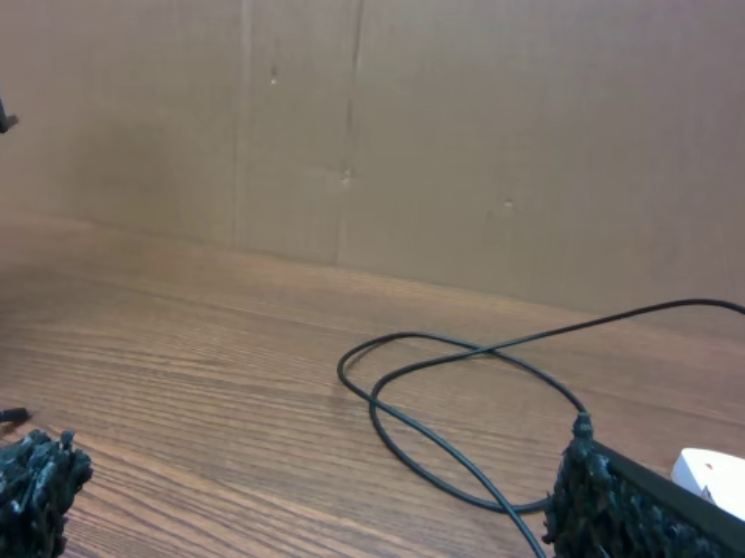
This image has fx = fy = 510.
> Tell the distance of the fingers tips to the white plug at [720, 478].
About 35.7 cm
